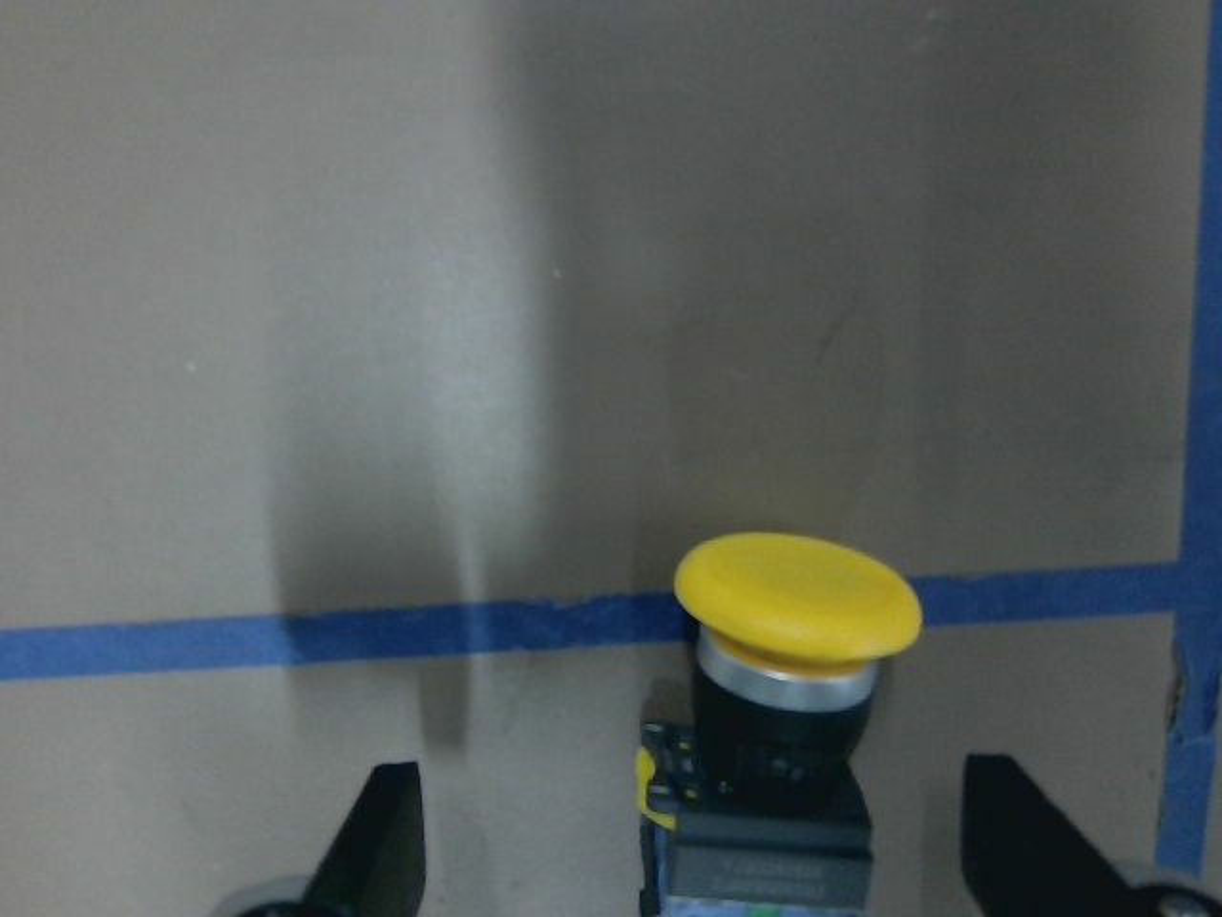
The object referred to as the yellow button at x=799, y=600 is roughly 3.9 cm long.
